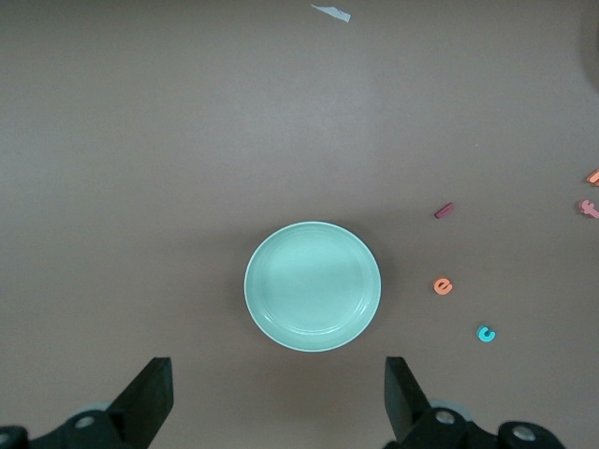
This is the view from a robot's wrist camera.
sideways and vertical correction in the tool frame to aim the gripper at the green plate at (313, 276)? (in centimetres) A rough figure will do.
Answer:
3 centimetres to the right, 4 centimetres down
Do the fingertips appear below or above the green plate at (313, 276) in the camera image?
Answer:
below
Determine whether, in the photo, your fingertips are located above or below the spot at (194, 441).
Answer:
above
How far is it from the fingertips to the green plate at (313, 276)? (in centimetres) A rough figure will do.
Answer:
38 centimetres
